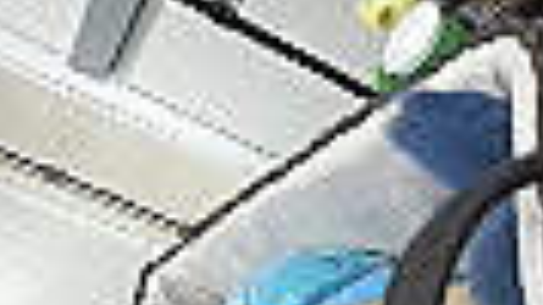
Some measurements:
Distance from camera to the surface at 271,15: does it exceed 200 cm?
No
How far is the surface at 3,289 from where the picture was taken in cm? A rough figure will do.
256
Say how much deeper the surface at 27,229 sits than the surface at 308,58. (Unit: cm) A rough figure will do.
177
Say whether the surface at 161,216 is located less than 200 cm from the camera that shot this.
No
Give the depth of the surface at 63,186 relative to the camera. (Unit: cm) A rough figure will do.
278
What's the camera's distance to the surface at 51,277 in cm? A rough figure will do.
266
